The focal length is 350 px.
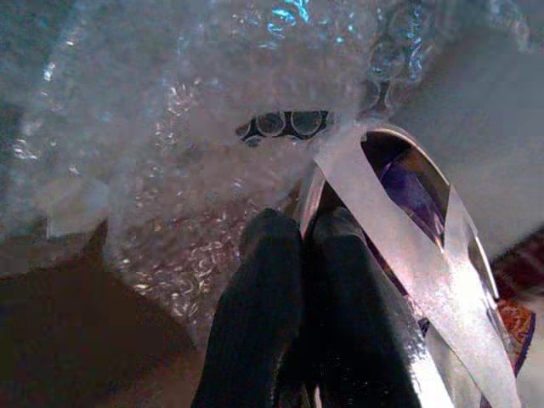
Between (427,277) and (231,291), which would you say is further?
(427,277)

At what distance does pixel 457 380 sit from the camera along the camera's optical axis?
4.48 inches

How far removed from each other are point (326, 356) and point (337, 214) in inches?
1.63

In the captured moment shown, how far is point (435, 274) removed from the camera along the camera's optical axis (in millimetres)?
129

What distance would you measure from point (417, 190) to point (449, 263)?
3.4cm

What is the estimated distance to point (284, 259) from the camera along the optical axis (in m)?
0.07

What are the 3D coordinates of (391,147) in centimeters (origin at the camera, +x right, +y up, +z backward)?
(5.4, 2.4, -15.4)

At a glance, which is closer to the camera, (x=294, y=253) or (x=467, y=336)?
(x=294, y=253)

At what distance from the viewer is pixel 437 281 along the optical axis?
128 millimetres

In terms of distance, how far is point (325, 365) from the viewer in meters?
0.07

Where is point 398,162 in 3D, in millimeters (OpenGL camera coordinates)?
(58, 17, -157)

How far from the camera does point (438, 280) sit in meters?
0.13

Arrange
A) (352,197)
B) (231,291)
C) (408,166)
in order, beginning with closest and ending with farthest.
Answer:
1. (231,291)
2. (352,197)
3. (408,166)

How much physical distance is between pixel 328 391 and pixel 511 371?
11.3cm

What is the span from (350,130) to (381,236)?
0.131 ft

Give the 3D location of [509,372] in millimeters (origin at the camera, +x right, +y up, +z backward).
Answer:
(91, -66, -132)

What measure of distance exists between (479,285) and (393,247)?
71 mm

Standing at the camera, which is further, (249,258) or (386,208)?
(386,208)

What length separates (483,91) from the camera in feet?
1.33

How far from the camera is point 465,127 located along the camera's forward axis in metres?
0.43

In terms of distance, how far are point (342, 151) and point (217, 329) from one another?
2.87 inches

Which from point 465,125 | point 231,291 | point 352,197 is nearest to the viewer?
point 231,291

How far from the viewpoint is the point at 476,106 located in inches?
16.44
